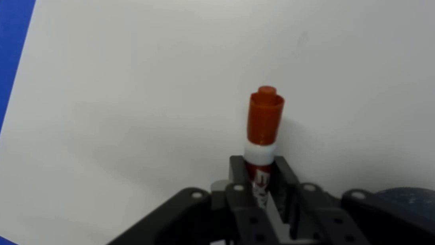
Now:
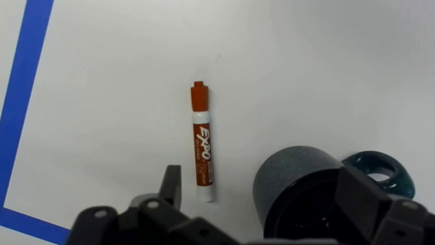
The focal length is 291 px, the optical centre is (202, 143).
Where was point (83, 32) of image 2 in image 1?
out of view
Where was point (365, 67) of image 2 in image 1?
out of view
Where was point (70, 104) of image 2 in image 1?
[72, 89]
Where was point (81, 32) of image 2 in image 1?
out of view
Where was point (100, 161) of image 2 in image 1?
[109, 177]
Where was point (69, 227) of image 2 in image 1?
out of view
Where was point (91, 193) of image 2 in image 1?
[93, 221]
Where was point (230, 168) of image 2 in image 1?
hidden
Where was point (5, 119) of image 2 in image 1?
out of view
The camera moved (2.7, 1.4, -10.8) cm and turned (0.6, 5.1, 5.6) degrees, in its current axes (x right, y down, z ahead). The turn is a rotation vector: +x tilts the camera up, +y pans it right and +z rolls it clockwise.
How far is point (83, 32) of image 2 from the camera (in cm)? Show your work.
In image 1: out of view, so can't triangulate
Depth by eye ≈ 27.6 cm
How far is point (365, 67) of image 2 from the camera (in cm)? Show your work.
In image 1: out of view, so can't triangulate
Depth by eye ≈ 27.6 cm
